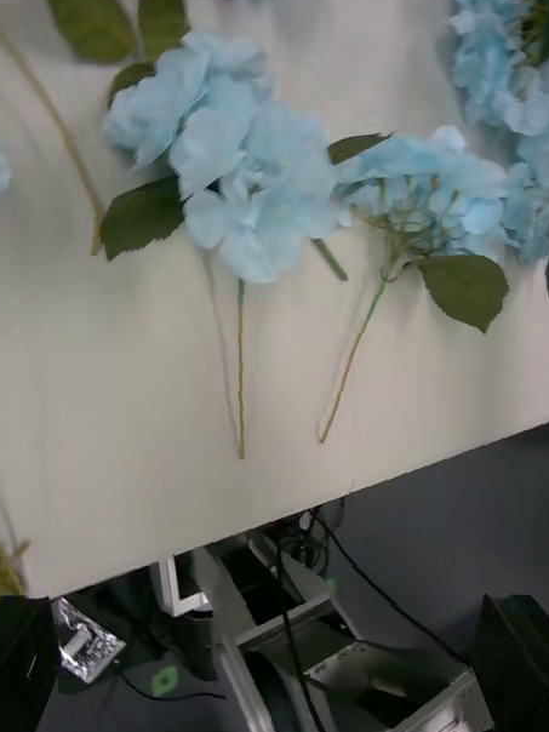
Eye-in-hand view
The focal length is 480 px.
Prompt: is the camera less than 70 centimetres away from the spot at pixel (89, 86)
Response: Yes

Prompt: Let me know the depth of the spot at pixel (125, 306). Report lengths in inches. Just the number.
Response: 13.0

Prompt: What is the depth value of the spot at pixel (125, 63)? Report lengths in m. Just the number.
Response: 0.307

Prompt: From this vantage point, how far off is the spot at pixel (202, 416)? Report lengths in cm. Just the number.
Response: 37.7

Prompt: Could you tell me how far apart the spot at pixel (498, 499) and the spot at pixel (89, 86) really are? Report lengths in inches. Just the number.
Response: 84.9

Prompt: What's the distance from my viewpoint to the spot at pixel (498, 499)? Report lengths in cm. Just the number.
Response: 201.3

